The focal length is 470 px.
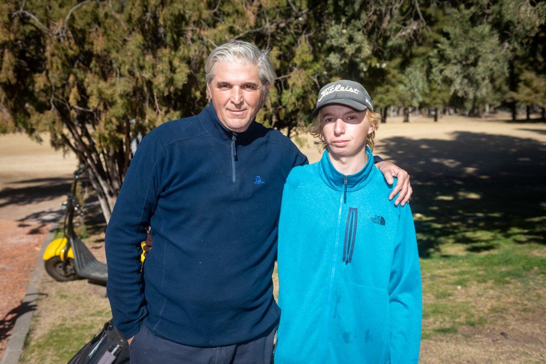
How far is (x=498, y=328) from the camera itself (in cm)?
512

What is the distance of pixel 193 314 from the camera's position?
218cm

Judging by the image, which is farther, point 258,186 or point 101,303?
point 101,303

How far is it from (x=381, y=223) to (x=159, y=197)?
1.04m

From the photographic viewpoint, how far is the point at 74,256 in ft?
22.2

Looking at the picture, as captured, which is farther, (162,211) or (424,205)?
(424,205)

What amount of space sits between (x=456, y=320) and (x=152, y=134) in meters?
4.55

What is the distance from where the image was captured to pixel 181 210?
7.10ft

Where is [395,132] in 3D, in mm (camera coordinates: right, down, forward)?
(11009, -4432, 42188)

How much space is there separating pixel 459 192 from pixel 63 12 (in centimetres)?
1161

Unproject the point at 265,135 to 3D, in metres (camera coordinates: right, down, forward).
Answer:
(-0.04, -0.24, 2.49)

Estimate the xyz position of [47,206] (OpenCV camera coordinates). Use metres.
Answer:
(-6.50, 0.70, 13.53)

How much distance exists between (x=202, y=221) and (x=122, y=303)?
548mm

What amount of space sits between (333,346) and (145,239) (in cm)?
104

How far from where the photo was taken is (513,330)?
5.04 meters

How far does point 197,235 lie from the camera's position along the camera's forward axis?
214cm

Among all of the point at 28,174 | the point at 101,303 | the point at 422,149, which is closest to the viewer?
the point at 101,303

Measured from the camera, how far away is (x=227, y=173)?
2205 millimetres

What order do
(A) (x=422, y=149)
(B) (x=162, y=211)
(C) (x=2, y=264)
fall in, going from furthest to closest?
1. (A) (x=422, y=149)
2. (C) (x=2, y=264)
3. (B) (x=162, y=211)

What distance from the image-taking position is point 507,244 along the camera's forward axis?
8.23 m

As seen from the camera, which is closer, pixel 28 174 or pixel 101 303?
pixel 101 303

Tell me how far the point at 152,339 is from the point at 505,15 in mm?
7024

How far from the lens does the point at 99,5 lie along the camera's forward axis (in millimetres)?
6566
